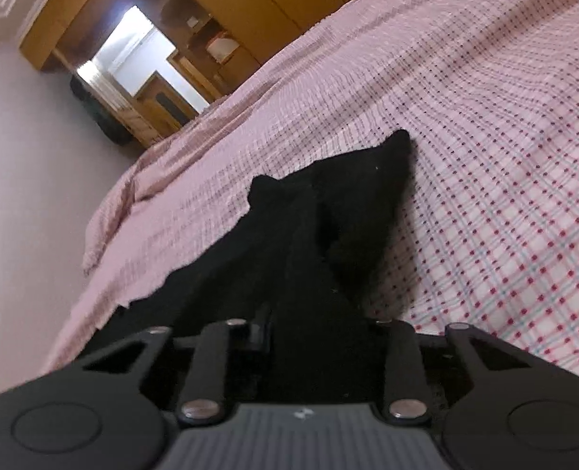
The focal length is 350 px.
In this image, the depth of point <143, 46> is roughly 3.2 m.
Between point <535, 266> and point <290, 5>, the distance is 2.8 m.
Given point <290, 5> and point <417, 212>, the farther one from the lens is point <290, 5>.
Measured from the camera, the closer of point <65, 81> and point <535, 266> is point <535, 266>.
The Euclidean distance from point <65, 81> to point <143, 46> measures 0.9 m.
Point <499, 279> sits 0.1 m from the camera.
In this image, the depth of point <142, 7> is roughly 2.6 m.
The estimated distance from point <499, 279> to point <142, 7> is 3.5 m.
